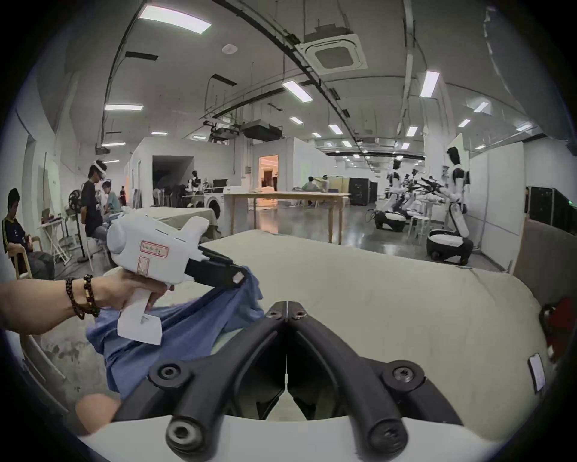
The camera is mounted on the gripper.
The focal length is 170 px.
Assess if the surface at column 398, row 232 is at a larger distance from the camera than the surface at column 367, row 103. Answer yes or no. Answer: No.
Report the depth value at the surface at column 228, row 274. Reply in plain English. Answer: The camera is 0.27 m from the surface at column 228, row 274.
By what amount is the surface at column 239, row 275 deeper than the surface at column 180, row 254? Reply in plain English. Answer: The surface at column 239, row 275 sits 0.08 m further back.
how far is it the surface at column 164, row 114 to the surface at column 157, row 128
Reply in plain English. Answer: Roughly 0.73 m.
how far is it the surface at column 398, row 232 to the surface at column 239, row 275
Reply in plain English. Answer: approx 3.75 m
What's the distance to the surface at column 157, row 128 from the camera position? Reply in plain English. Answer: Its depth is about 4.79 m.
Can you tell how far the surface at column 164, row 114 is from the camera? Reply in plain English. Answer: Roughly 4.77 m.
